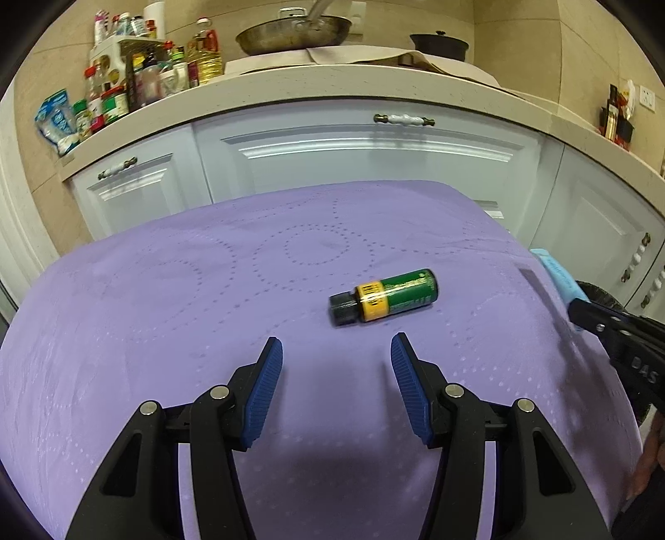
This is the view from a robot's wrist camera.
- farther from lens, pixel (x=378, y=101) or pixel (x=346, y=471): pixel (x=378, y=101)
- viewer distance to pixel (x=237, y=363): 14.4 cm
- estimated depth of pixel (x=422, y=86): 34.1 cm
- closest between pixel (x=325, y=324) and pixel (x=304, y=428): pixel (x=304, y=428)
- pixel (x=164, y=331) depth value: 16.0 cm
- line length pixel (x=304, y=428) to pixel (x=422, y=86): 50.9 cm
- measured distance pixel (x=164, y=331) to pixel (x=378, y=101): 46.3 cm
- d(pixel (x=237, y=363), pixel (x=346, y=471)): 9.1 cm
